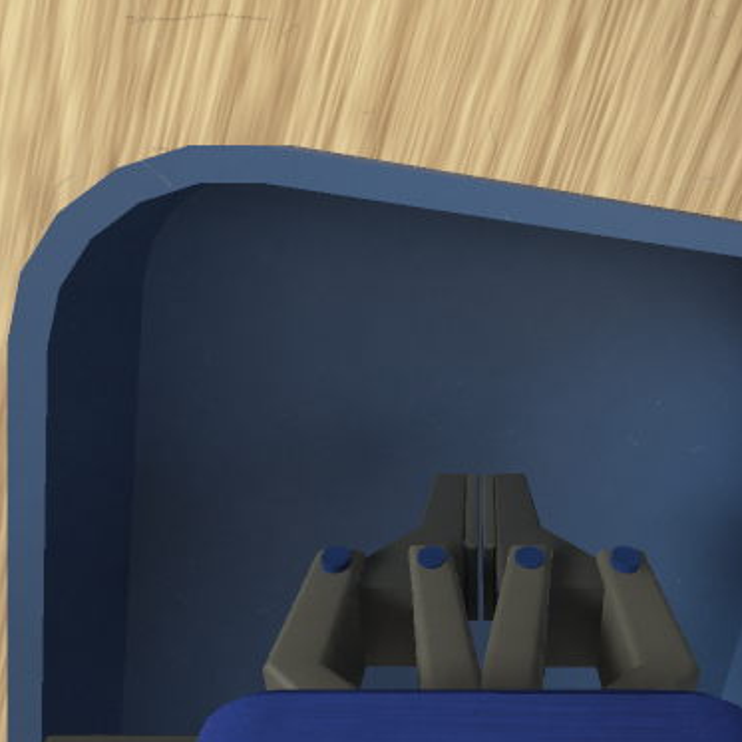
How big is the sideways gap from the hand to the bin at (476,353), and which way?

Centering the tool tip on the bin calls for a sideways translation of 0.001 m to the left.

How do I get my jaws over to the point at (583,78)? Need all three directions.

To touch the point at (583,78), the robot must shift its gripper 0.024 m to the right, 0.075 m up and 0.065 m forward.

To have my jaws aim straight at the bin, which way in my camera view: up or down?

In the wrist camera image, pointing straight at the bin requires the gripper to move up.

